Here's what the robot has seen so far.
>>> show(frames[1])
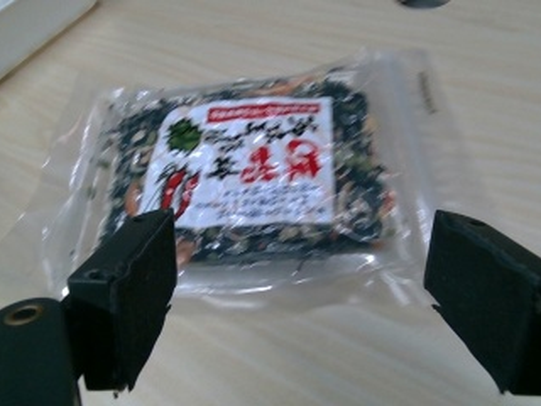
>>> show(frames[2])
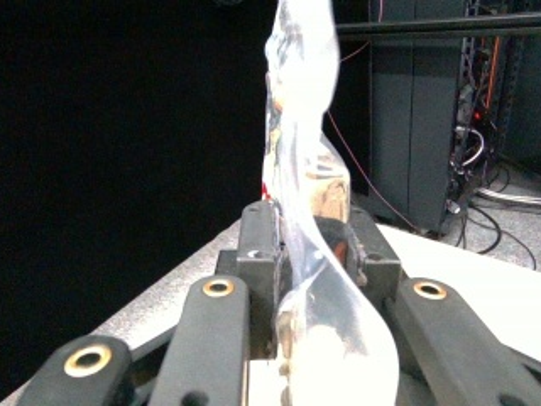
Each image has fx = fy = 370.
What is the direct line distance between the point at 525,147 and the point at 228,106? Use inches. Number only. 46.3
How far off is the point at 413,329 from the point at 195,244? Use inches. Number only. 43.0
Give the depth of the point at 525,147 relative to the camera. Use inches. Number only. 56.9
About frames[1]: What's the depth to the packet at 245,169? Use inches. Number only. 8.9
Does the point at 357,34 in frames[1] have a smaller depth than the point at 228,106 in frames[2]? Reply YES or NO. YES
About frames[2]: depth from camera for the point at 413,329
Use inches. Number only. 2.6
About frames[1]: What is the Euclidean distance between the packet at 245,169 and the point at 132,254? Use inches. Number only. 6.2
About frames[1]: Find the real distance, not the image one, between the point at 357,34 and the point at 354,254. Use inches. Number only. 7.7
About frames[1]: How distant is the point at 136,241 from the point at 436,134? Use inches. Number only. 8.3
